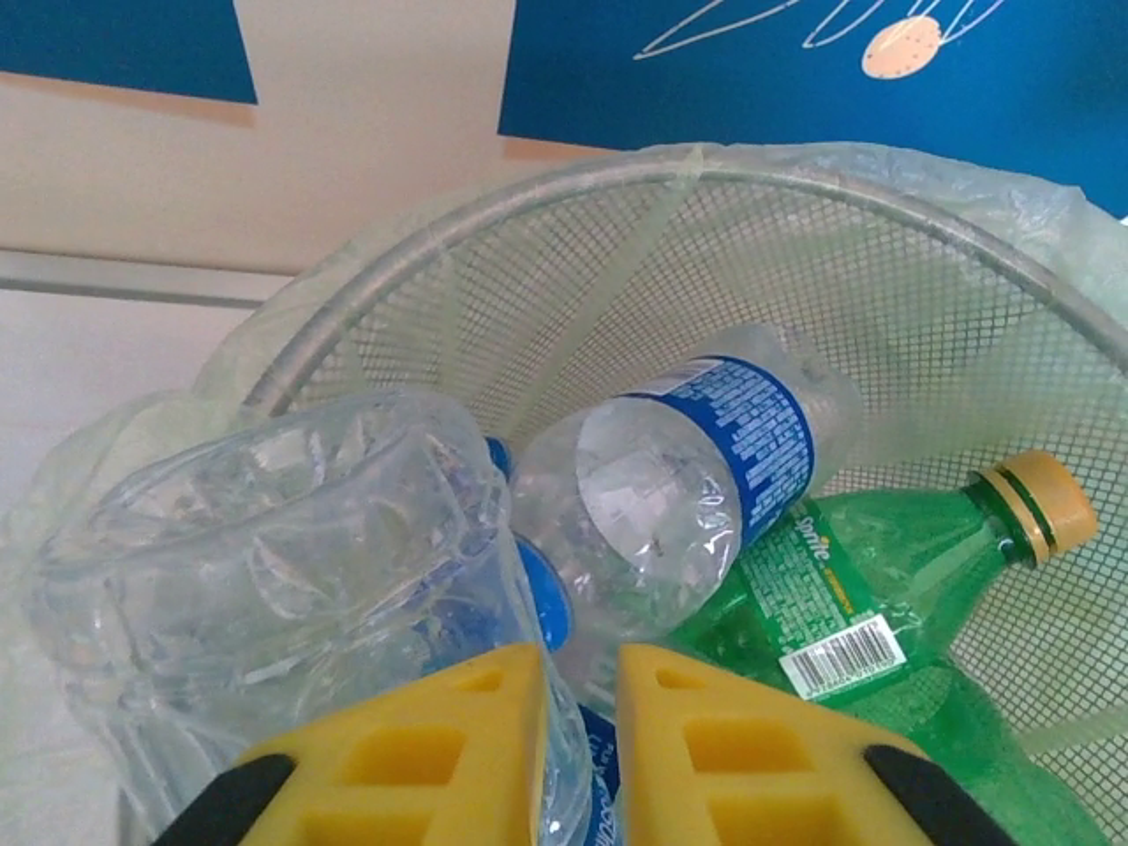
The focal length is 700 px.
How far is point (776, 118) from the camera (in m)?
0.372
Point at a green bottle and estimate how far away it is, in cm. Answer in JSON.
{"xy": [843, 608], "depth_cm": 19.4}
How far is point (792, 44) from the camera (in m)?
0.333
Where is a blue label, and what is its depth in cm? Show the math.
Location: (737, 404)
Edge pixels: (686, 366), (794, 503)
Apparent size = √((794 − 686)² + (503 − 366)²) = 174 px
Actual size ≈ 4.7 cm
Distance = focal length × actual size ÷ apparent size = 700 × 4.7 ÷ 174 = 18.9 cm
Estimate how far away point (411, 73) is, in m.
0.341
